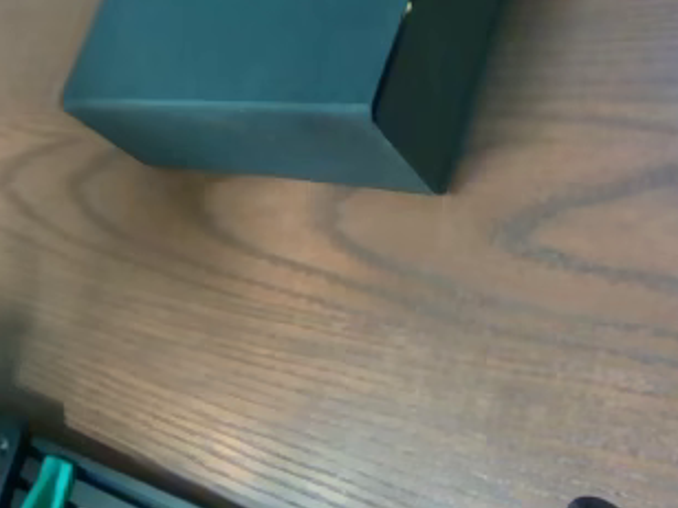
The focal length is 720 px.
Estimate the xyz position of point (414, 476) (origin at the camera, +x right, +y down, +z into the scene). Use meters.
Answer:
(0.032, 0.098, 0.321)

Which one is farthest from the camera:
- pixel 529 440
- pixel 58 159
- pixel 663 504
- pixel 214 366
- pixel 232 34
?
pixel 58 159

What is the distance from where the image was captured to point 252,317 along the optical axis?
15.19 inches

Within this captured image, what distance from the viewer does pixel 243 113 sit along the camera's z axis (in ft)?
1.066

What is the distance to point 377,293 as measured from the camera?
1.179 feet

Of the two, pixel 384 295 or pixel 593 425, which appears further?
pixel 384 295

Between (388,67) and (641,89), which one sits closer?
(388,67)

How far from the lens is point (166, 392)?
395 mm

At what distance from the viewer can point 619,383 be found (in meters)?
0.301

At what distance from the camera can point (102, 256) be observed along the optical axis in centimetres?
45.4

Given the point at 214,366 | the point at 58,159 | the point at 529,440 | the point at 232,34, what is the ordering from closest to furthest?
the point at 529,440 < the point at 232,34 < the point at 214,366 < the point at 58,159

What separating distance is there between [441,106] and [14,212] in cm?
33.9

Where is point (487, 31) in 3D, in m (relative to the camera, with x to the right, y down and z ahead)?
(0.068, -0.106, 0.369)

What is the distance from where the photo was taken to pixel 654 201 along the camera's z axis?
1.052ft

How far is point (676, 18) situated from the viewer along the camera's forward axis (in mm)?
344

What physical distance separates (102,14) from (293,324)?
207 mm

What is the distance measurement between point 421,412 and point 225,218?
164 mm

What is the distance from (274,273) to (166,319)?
7.5 centimetres

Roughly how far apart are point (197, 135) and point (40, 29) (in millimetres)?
301

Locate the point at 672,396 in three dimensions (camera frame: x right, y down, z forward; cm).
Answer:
(12.2, 5.4, 29.3)

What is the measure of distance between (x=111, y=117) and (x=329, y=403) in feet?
0.639

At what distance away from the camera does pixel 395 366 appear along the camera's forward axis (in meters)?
0.342
